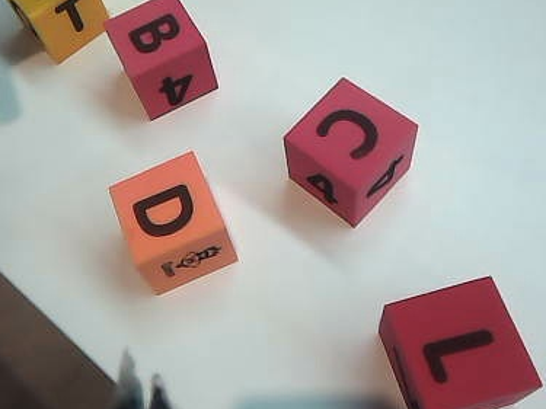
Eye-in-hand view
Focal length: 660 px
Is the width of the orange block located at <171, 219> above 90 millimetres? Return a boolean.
false
